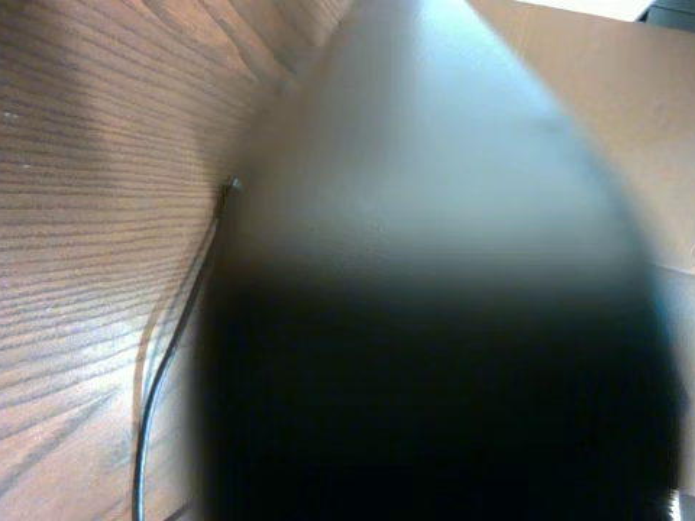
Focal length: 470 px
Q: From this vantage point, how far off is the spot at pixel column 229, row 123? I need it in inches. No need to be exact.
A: roughly 11 inches
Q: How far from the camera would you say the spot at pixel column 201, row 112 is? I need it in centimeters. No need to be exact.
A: roughly 26 centimeters
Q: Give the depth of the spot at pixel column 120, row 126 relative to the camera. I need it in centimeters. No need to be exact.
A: roughly 21 centimeters
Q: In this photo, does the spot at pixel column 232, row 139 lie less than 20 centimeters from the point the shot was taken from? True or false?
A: false
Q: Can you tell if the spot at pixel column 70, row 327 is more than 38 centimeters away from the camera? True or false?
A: false
